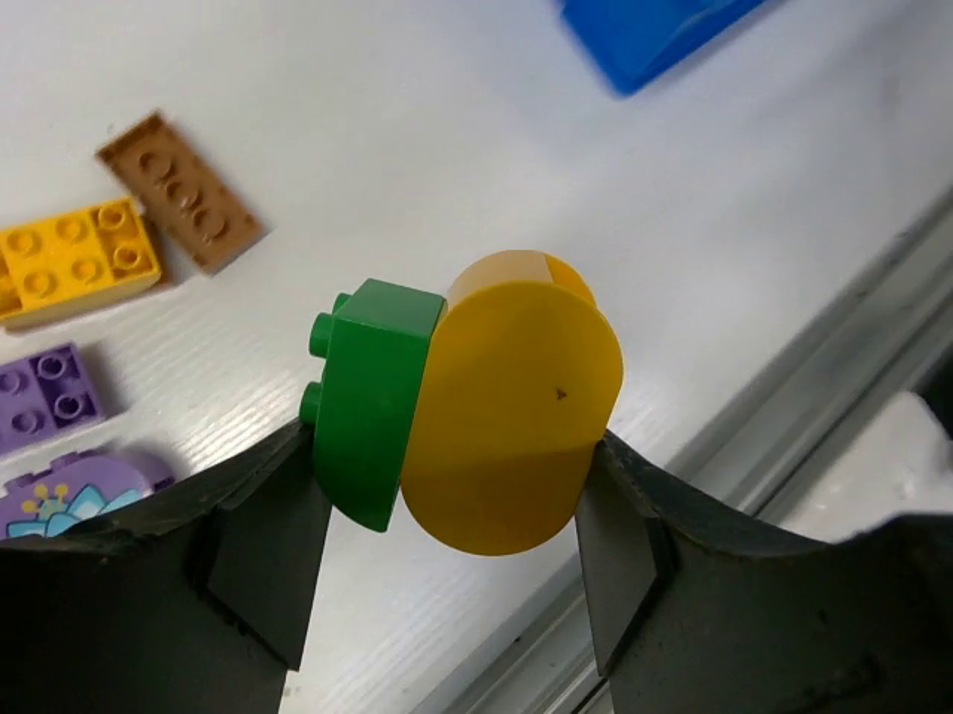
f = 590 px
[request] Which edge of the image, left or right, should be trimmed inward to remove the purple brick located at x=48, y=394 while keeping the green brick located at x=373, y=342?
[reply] Left.
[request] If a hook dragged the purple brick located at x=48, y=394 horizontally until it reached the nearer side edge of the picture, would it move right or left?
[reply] Left.
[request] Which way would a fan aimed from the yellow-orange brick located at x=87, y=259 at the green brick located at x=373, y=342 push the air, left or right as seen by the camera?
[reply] Right.
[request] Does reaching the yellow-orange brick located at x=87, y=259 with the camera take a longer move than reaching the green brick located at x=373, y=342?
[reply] Yes.
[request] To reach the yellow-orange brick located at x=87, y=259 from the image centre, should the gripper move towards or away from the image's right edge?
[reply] Away from.
